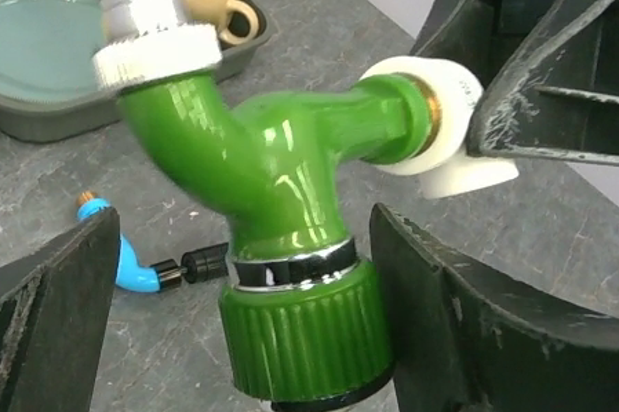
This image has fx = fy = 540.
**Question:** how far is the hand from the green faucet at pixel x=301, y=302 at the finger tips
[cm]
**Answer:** Around 4.5 cm, I'd say.

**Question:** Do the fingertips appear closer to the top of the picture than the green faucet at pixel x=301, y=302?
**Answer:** Yes.

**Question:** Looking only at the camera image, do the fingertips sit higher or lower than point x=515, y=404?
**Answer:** In the camera image, the fingertips appear higher than point x=515, y=404.

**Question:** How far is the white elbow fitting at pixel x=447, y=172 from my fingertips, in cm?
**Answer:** I estimate 7.8 cm.

